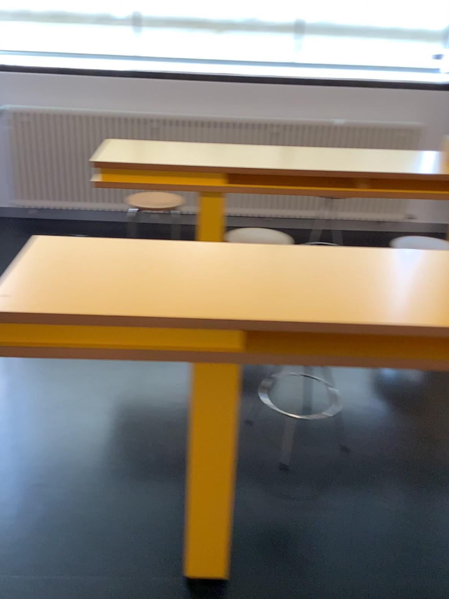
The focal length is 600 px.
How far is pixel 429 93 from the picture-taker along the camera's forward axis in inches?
171

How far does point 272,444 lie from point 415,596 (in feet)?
2.42

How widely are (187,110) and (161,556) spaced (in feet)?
10.5

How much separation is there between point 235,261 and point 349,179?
134 cm

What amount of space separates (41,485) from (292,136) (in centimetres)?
293

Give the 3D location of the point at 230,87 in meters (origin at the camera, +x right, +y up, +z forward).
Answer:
(0.04, 1.54, 4.34)

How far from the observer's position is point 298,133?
4181mm

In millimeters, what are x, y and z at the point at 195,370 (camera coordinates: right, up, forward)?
(-70, -172, 1469)

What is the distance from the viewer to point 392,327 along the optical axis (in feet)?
4.59

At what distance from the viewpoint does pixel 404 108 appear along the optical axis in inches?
171

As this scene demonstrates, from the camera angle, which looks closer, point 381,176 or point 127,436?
point 127,436

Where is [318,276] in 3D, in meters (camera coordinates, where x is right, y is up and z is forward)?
(0.25, 0.06, 1.61)

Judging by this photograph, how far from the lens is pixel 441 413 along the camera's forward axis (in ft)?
8.53

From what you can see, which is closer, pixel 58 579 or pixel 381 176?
pixel 58 579

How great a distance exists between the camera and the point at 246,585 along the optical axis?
1801 millimetres

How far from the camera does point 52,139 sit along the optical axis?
434 cm

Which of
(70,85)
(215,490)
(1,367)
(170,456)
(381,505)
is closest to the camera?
(215,490)

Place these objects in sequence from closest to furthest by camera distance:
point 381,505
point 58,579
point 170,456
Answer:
1. point 58,579
2. point 381,505
3. point 170,456

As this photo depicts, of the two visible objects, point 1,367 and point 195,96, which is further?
point 195,96

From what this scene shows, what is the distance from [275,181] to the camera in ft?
9.07

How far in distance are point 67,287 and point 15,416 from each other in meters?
1.17

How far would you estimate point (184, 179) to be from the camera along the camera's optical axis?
2.81 meters

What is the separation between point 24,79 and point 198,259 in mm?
3222
